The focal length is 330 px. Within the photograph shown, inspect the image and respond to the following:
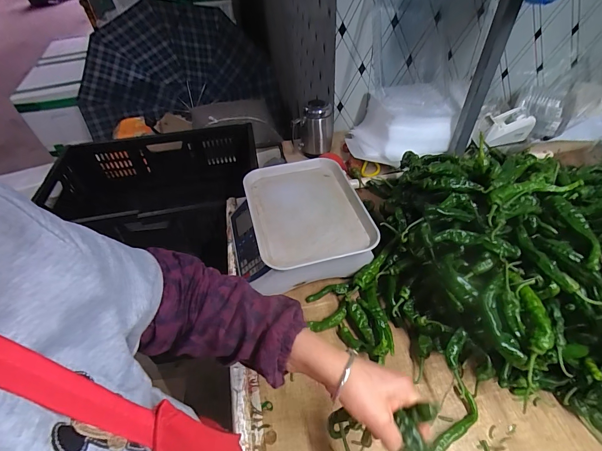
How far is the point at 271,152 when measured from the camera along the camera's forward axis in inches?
51.42

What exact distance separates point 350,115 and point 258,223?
0.54 metres

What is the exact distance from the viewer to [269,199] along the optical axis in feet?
2.25

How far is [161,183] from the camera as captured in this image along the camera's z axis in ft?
4.06

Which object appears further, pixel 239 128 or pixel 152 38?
pixel 152 38

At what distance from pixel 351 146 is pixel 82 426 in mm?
871

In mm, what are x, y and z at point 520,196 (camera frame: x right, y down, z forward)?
(355, -47, 530)

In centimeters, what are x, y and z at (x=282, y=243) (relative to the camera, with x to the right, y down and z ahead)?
(-3.4, 3.3, 59.8)

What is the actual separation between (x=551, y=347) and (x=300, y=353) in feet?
1.05

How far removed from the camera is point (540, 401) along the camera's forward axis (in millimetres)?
493

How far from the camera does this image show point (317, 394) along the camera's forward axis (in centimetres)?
50.7

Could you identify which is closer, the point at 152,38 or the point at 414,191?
the point at 414,191

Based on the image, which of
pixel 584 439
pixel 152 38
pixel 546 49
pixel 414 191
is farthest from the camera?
pixel 152 38

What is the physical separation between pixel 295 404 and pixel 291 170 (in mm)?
472

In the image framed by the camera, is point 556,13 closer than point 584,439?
No

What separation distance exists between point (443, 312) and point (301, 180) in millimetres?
397

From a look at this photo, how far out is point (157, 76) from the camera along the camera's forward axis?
6.466 ft

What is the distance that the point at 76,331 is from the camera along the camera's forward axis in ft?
0.68

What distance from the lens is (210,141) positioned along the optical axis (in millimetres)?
1158

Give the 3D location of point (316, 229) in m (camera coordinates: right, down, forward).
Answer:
(0.030, 0.007, 0.621)

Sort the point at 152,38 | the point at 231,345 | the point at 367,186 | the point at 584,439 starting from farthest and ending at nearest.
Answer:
the point at 152,38 → the point at 367,186 → the point at 584,439 → the point at 231,345

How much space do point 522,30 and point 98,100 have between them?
202.2cm

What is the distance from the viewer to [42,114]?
1930 millimetres
